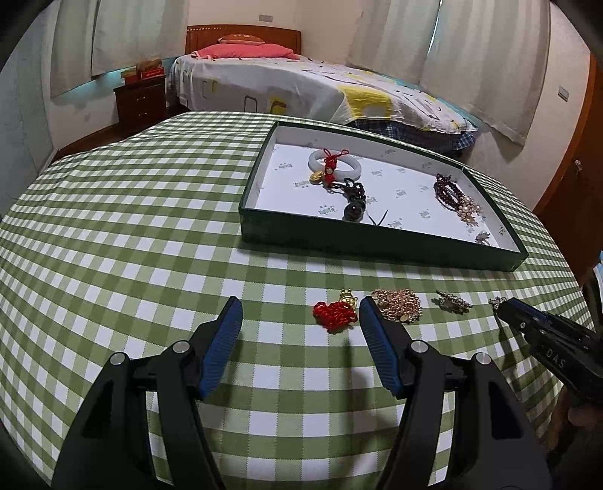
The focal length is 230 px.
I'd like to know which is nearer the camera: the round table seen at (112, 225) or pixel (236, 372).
pixel (236, 372)
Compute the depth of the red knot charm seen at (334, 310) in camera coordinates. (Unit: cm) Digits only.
14.1
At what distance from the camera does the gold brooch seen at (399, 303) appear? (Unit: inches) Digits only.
6.0
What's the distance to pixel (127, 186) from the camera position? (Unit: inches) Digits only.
8.4
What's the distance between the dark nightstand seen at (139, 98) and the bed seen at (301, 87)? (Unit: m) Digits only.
1.699
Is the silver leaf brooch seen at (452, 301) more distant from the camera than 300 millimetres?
no
